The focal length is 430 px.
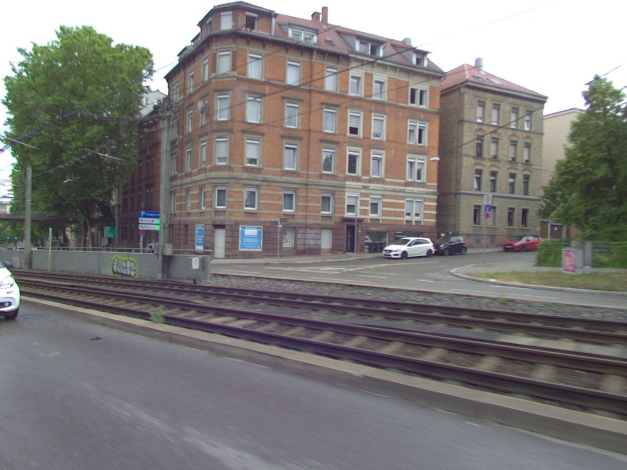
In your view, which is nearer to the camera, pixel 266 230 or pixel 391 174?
pixel 266 230

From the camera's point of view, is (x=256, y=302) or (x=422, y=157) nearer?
(x=256, y=302)

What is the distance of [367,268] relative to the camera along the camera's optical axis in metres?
27.0

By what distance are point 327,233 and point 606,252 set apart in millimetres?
18725

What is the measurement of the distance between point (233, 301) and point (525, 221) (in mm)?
43315

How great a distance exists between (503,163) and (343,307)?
39785 mm

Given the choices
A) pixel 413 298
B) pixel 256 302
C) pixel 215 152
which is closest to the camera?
pixel 256 302

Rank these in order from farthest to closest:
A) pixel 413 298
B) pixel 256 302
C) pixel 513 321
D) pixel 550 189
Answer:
pixel 550 189
pixel 413 298
pixel 256 302
pixel 513 321

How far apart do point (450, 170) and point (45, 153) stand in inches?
1517

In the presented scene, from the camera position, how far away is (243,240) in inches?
1298

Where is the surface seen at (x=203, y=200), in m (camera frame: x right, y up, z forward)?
(-9.11, 2.82, 34.83)

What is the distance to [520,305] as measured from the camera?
10859mm

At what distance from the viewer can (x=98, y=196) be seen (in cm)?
3999

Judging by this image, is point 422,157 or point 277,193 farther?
point 422,157

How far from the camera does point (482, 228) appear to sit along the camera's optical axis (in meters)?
44.1

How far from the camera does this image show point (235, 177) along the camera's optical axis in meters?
32.6

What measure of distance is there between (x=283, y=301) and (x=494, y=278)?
11587mm

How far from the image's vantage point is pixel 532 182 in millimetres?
47180

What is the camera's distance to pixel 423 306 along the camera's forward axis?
404 inches

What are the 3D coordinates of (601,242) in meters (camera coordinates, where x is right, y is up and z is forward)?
(14.77, -0.36, 23.68)

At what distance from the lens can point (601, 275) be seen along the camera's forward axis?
19237 mm

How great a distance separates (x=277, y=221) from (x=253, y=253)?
324 centimetres

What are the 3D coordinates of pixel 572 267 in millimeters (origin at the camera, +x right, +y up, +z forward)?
(11166, -1362, 19787)
